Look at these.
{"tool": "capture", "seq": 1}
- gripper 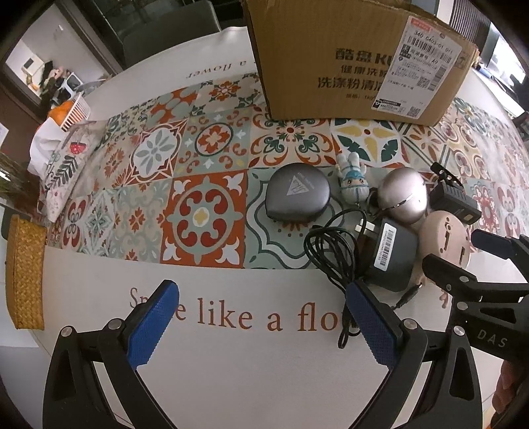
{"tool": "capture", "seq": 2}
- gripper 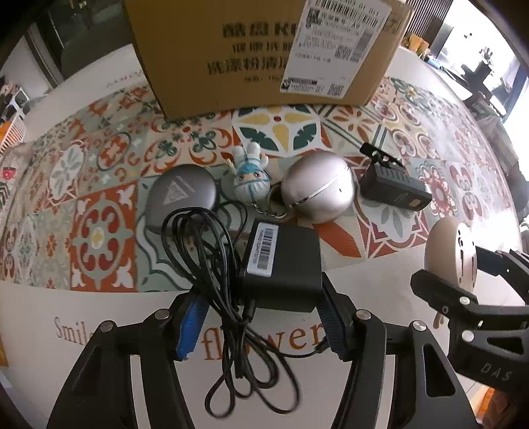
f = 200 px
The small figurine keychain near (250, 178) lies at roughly 0.14m from the camera.
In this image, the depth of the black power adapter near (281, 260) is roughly 0.10m.
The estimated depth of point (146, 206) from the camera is 0.13m.
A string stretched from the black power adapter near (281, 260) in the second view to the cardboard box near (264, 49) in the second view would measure 0.16m.
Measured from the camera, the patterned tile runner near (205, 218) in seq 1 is 0.20m away.
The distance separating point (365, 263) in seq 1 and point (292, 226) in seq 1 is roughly 0.07m.
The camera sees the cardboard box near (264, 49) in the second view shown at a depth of 0.12m.
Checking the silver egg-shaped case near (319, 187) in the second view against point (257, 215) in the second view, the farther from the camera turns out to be point (257, 215) in the second view.
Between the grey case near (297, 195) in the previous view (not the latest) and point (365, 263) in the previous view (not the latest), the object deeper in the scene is the grey case near (297, 195) in the previous view (not the latest).
